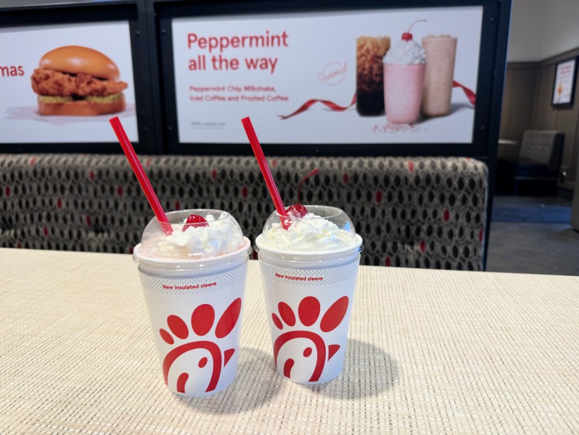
Tell me how far it is between the clear plastic dome lid at (x=191, y=236) and the red straw at (x=140, y=173).
=> 73 mm
Ignore everything else; how wide is the red straw at (x=140, y=173)?
=> 8 mm
Okay, and how long is the clear plastic dome lid at (x=191, y=236)?
=> 90 mm
